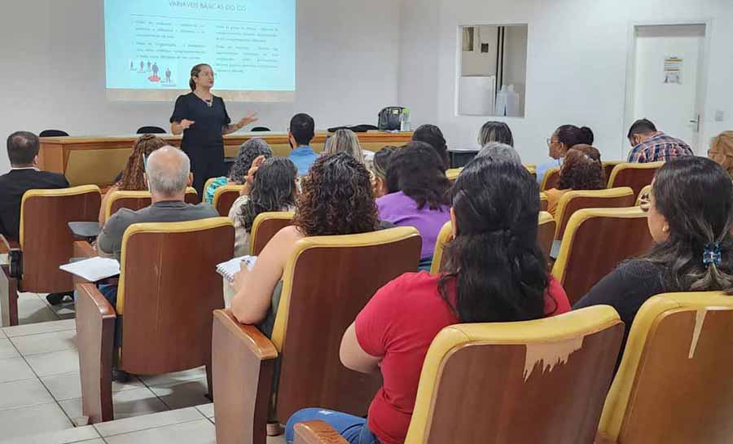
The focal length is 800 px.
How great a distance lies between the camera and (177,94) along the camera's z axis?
884 cm

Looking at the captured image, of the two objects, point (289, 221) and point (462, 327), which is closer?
point (462, 327)

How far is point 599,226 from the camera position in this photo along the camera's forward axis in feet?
9.29

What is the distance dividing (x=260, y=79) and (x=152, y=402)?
655cm

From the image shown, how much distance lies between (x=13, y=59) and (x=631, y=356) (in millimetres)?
7870

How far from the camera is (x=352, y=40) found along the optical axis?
1055cm

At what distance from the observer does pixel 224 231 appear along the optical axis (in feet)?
9.66

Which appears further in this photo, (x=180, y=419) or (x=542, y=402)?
(x=180, y=419)

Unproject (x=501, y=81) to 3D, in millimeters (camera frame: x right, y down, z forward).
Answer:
(1798, -1868, 10680)

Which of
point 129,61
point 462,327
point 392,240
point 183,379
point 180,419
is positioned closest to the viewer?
point 462,327

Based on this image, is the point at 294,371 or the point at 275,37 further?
the point at 275,37

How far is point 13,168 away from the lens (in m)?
4.67

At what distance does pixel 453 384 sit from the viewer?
1336mm

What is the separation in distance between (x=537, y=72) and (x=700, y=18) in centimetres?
192

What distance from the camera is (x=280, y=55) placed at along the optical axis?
31.5 ft

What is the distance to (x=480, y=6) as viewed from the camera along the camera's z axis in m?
9.86

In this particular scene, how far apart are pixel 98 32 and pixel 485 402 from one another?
812 cm

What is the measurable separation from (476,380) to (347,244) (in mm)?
900

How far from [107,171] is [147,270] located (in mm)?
4404

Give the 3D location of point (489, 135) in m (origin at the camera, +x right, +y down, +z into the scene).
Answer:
(0.85, -0.60, 5.54)

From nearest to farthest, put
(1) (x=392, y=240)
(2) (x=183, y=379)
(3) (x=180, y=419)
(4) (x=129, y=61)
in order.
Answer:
(1) (x=392, y=240) → (3) (x=180, y=419) → (2) (x=183, y=379) → (4) (x=129, y=61)

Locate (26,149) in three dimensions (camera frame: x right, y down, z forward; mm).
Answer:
(-1969, -420, 4637)

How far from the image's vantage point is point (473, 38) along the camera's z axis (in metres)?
10.4
